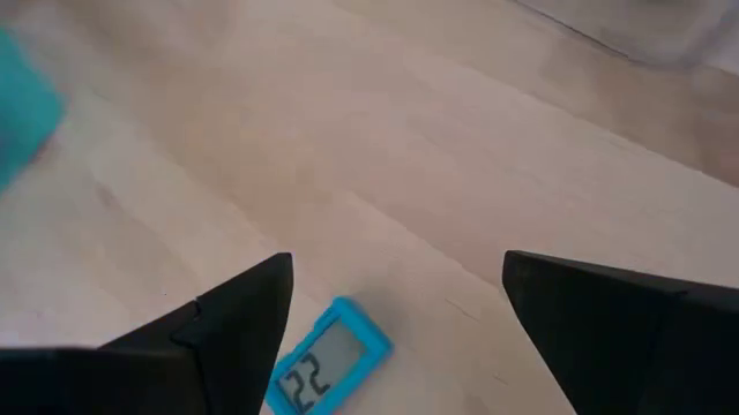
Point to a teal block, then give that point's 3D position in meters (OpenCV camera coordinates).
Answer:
(17, 105), at (-0.245, -0.070, 0.260)

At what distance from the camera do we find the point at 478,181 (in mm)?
190

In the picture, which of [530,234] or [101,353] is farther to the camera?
[530,234]

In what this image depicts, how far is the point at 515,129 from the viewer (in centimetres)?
19.0

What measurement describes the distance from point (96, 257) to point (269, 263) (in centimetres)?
22.2

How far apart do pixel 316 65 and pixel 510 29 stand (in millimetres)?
114

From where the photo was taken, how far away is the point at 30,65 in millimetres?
300

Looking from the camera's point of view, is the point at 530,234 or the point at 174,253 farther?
the point at 174,253

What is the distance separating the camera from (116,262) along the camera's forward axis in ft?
0.805

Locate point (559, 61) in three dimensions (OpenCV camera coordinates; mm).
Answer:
(98, -74, 191)

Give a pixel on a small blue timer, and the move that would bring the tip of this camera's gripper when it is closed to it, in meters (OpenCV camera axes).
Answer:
[325,369], offset (-0.031, 0.060, 0.071)

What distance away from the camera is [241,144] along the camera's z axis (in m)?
0.236

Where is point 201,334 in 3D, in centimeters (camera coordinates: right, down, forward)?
(-2.7, 2.1, 6.1)

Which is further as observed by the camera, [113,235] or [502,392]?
[113,235]

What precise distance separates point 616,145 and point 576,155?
0.017m

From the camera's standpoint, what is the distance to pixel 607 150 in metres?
0.176

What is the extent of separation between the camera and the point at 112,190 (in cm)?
25.9

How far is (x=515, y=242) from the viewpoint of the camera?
180 millimetres
